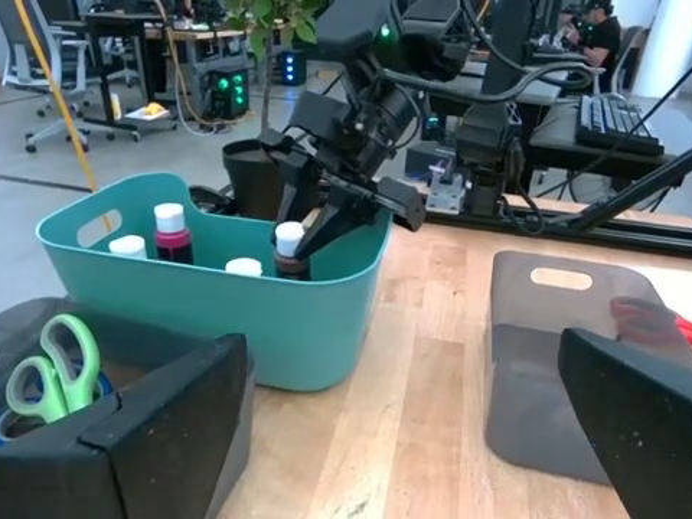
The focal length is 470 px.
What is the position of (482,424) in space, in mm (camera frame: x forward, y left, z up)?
(364, -108, -130)

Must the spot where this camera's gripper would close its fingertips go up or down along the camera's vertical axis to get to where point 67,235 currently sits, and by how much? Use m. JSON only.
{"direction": "up", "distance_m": 0.040}

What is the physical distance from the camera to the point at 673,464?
72mm

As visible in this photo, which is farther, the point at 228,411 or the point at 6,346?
the point at 6,346

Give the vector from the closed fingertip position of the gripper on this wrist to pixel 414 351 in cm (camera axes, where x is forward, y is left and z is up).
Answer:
(33.2, -5.2, -6.7)

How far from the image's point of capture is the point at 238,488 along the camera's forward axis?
1.012ft

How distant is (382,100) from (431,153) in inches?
120.09

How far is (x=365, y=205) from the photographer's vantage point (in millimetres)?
413

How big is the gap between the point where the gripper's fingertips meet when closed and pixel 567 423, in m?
0.245

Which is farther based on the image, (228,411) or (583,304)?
(583,304)

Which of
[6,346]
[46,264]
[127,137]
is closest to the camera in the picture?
[6,346]

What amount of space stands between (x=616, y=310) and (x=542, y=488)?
0.681 feet

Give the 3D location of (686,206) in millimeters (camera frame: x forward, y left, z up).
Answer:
(3068, -2301, 356)

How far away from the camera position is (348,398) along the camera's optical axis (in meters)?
0.383

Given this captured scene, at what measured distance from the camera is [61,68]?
3.594 meters

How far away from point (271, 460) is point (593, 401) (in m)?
0.281

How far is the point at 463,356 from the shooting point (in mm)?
435

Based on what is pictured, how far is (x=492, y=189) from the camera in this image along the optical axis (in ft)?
2.199

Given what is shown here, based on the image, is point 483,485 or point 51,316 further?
point 51,316

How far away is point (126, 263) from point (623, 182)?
3.040ft

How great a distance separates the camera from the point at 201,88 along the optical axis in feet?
14.756

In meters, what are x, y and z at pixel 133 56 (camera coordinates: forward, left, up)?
(4.143, 1.869, 1.784)

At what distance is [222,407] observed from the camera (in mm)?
92

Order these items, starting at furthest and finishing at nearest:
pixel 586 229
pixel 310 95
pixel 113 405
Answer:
1. pixel 586 229
2. pixel 310 95
3. pixel 113 405

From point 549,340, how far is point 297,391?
0.256 meters

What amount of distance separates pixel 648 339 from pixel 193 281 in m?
0.379

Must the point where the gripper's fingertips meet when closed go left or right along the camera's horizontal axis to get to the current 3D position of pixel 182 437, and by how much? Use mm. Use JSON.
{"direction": "left", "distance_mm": 40}
